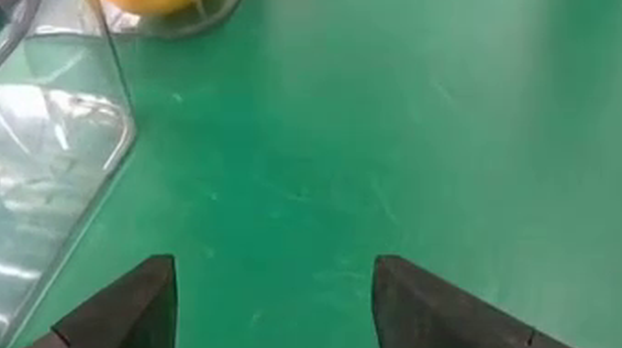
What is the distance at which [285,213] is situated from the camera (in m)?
0.221

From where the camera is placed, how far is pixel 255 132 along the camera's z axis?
0.824 feet

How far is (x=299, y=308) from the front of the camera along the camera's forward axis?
19.5cm

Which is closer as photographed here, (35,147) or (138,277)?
(138,277)

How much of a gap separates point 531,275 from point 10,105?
24.9 centimetres

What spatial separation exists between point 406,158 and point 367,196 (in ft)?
0.074

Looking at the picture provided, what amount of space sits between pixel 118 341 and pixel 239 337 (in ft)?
0.419

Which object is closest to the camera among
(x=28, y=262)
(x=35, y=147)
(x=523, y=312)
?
(x=523, y=312)

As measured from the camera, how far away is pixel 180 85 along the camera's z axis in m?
0.279

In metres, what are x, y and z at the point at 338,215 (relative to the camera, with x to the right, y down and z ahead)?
(0.009, 0.015, 0.217)

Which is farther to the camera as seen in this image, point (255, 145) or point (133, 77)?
point (133, 77)

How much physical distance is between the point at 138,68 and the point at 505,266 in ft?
0.638

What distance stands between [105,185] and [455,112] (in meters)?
0.145

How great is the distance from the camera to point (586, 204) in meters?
0.207

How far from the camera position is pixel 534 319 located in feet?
0.603

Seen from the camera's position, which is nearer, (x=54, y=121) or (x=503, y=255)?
(x=503, y=255)

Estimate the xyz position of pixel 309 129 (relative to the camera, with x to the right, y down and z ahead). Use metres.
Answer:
(-0.002, -0.019, 0.248)

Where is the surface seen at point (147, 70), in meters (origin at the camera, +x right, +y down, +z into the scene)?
(-0.082, -0.052, 0.290)

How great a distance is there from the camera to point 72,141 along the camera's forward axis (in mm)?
263

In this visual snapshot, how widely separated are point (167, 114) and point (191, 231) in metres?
0.071

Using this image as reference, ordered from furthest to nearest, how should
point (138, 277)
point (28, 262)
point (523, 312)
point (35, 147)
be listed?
1. point (35, 147)
2. point (28, 262)
3. point (523, 312)
4. point (138, 277)

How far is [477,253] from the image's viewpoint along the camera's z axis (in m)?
0.200

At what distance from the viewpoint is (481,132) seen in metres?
0.234
